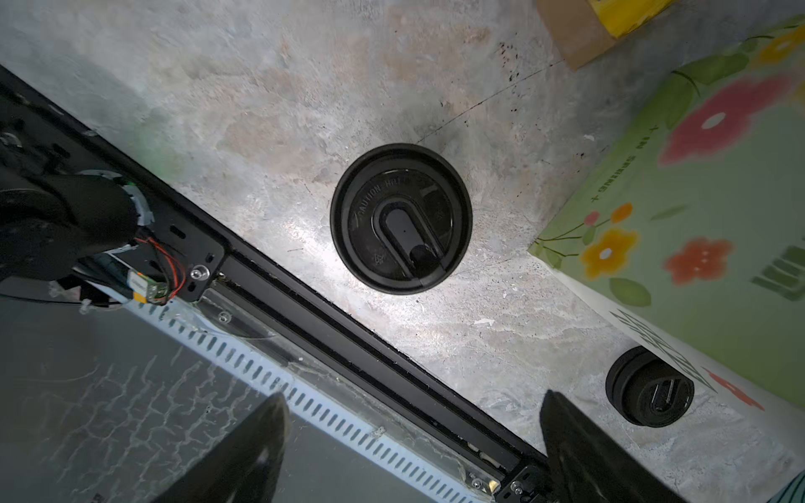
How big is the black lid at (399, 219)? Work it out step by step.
Physical size ≈ 8.4 cm
Edges: (330, 219), (471, 219)
Size in pixels = 471 - 330 = 141 px
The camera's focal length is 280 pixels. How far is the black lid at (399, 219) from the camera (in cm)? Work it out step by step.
Distance = focal length × physical size / size in pixels = 280 × 8.4 / 141 = 16.7 cm
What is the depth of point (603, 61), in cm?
26.3
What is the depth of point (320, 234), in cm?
28.5
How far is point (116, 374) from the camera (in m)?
0.304
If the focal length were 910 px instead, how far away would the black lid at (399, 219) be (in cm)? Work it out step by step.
Distance = focal length × physical size / size in pixels = 910 × 8.4 / 141 = 54.2 cm
